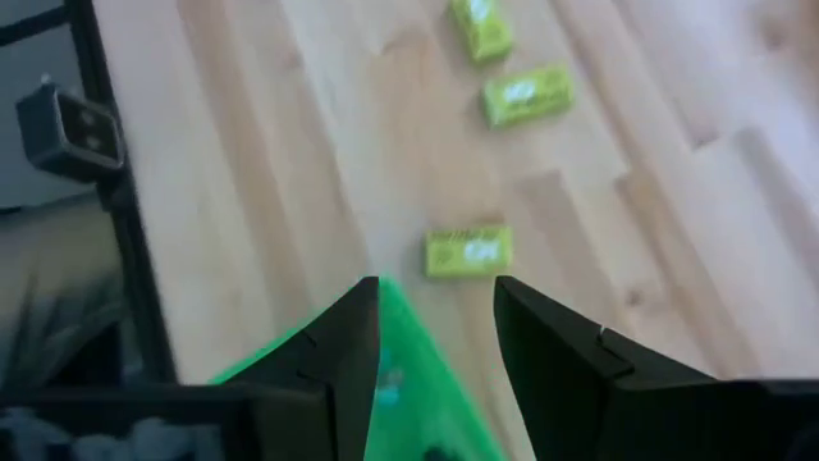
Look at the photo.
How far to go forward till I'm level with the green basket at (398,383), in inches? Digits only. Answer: 4.4
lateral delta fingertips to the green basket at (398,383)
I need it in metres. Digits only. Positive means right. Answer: -0.017
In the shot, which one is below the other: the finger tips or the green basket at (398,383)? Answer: the green basket at (398,383)
